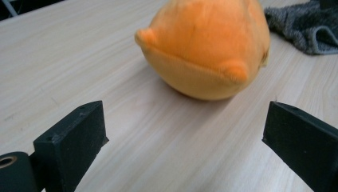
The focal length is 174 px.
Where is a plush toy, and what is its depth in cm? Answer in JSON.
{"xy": [206, 48], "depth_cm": 13.7}
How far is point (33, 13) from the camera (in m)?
0.359
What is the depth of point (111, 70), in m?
0.247
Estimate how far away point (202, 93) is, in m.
0.167
